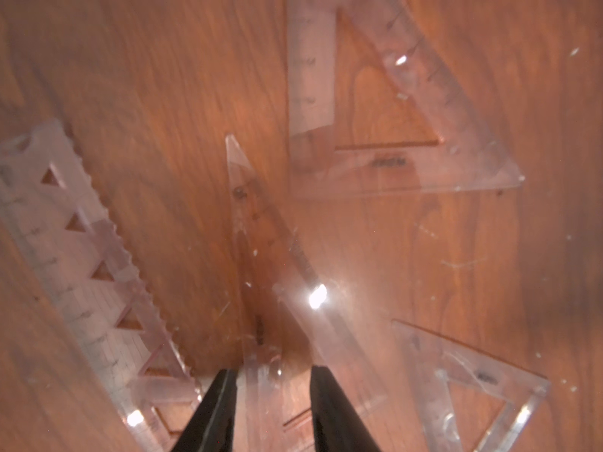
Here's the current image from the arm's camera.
(1) Determine whether the narrow set square at 256,223 or pixel 525,382 is closer to the camera.
Solution: That would be the narrow set square at 256,223.
(2) What's the length of the vector from the narrow set square at 256,223 to pixel 136,376?
Solution: Best guess: 76 mm.
(3) Find the depth of pixel 153,300.
Solution: About 90 mm from the camera.
(4) What is the depth value of pixel 97,21?
Solution: Around 70 mm.
(5) Tell me the distance from the camera to pixel 512,16.
Solution: About 91 mm.
(6) Measure how far pixel 525,382 and pixel 512,16 are from each other.
Solution: Around 141 mm, point to point.
(7) what depth is pixel 98,80 at
Solution: Maybe 73 mm.
(8) Depth to pixel 338,274, please.
Solution: 100 mm from the camera.
